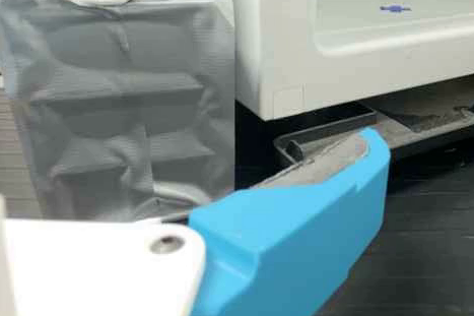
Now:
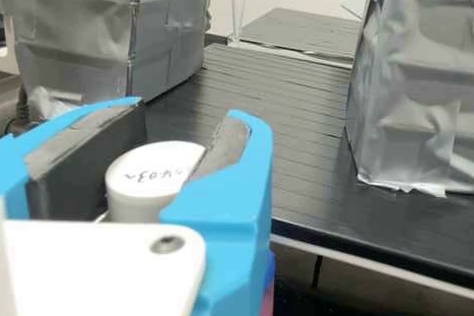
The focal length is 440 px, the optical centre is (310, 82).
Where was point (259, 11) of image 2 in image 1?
hidden
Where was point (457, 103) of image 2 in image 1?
[140, 127]
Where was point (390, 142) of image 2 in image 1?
[76, 189]
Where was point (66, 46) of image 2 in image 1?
out of view
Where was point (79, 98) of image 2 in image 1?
out of view
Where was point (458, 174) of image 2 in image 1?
[171, 200]
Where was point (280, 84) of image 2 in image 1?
hidden
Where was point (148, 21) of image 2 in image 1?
out of view
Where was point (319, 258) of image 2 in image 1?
out of view
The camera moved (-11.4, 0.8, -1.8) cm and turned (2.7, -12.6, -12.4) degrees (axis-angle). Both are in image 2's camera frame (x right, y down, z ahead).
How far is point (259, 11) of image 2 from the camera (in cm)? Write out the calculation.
Match in image 1: hidden, so can't triangulate
Depth by eye ≈ 109.3 cm
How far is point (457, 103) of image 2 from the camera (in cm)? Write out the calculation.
Match in image 1: (140, 127)
Lens distortion: small
Without the rotation = (140, 127) rotated by (-2.7, 12.6, 12.4) degrees = (236, 119)
Disparity in x = 236 - 457 = -221 px
Pixels from centre = 236 - 310 = -74 px
Depth = (focal length * move right - pixels from centre * move ahead) / disparity = (440 * (-11.4) - (-74) * (-1.8)) / (-221) = (-5016 - 133.2) / (-221) = -5149.2 / (-221) = 23.3 cm
